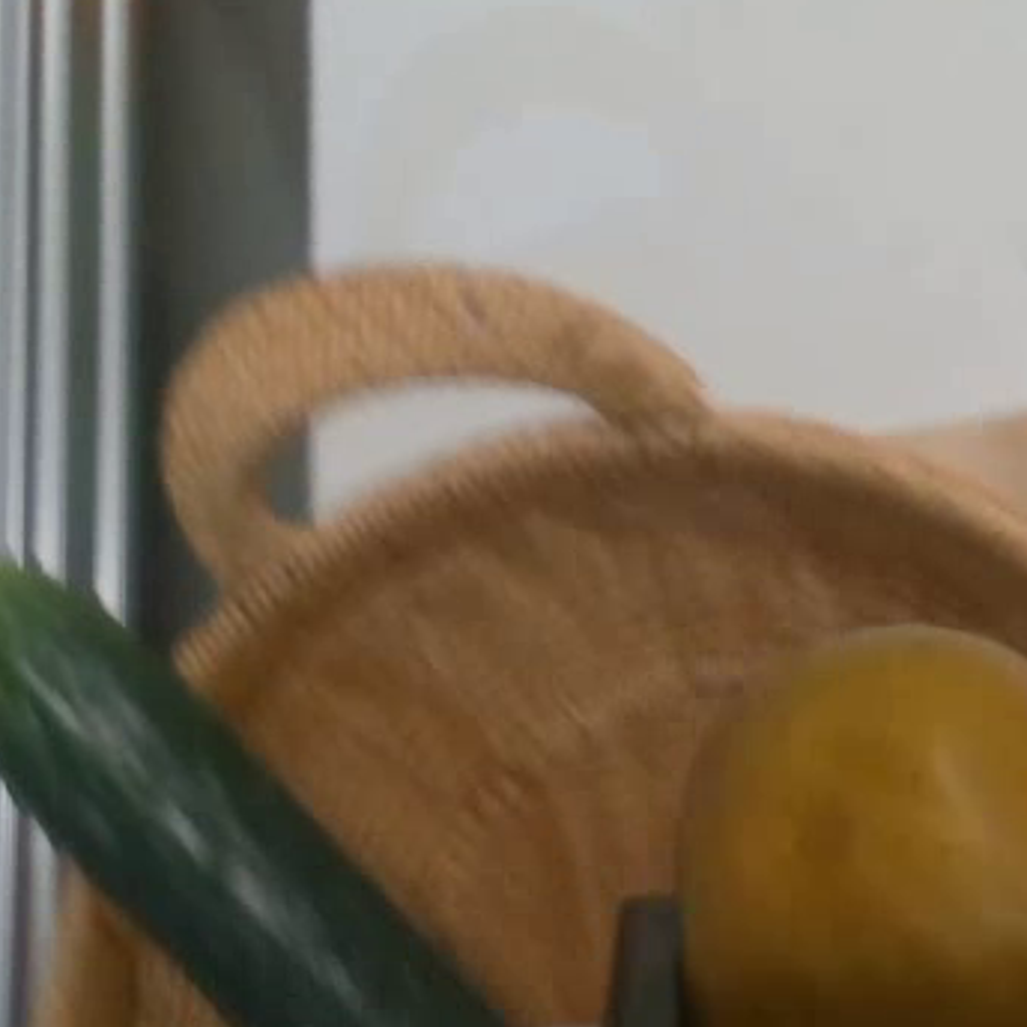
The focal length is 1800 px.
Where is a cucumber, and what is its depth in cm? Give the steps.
Location: (138, 780)
Opposite edges: (127, 908), (267, 770)
Size in pixels = sqrt((267 - 127)^2 + (908 - 770)^2) = 197 px
Actual size: about 3.6 cm
Distance = focal length * actual size / size in pixels = 1800 * 3.6 / 197 = 32.9 cm
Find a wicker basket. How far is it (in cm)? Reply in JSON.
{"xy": [485, 667], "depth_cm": 40.3}
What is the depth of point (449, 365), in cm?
30.3
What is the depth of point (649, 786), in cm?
39.9
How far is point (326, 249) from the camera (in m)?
0.47
